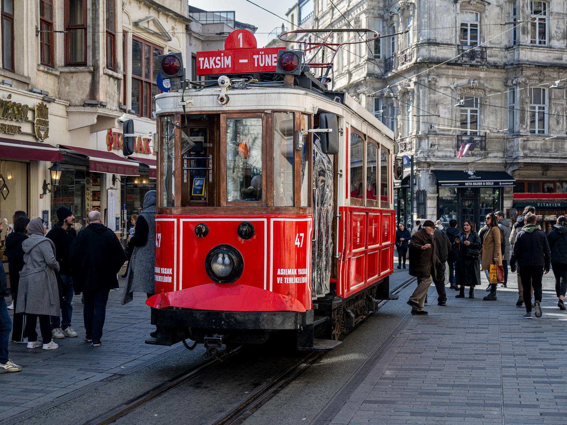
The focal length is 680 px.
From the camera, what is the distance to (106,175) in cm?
1889

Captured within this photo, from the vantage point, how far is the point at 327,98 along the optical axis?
7.87 metres

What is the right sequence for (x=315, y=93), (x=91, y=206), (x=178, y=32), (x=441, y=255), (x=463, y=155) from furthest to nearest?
(x=463, y=155), (x=178, y=32), (x=91, y=206), (x=441, y=255), (x=315, y=93)

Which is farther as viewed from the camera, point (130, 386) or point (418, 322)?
point (418, 322)

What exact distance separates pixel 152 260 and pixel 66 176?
32.2ft

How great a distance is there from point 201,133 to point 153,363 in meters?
2.79

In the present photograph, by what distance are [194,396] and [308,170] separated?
263cm

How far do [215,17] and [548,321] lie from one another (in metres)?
25.7

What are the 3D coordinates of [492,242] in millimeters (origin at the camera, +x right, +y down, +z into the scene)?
(4480, 653, 14683)

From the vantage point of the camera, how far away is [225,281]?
7028 mm

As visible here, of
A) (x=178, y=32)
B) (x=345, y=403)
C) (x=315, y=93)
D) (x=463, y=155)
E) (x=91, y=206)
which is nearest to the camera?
(x=345, y=403)

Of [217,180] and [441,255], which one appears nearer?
[217,180]

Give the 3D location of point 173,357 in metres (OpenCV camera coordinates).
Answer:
(-1.37, 1.81, 8.49)

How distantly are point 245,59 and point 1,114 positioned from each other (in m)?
8.32

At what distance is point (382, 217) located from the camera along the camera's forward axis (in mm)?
11483

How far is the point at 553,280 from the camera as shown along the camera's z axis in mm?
18799

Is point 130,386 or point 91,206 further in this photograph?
point 91,206

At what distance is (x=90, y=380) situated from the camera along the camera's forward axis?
7.14 metres

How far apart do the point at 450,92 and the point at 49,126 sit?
70.7 ft

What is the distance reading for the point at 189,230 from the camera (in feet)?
23.6

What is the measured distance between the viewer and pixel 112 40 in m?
17.9

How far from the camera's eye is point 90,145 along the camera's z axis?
1759 centimetres

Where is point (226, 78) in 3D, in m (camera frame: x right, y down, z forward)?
(-0.60, -1.39, 7.10)
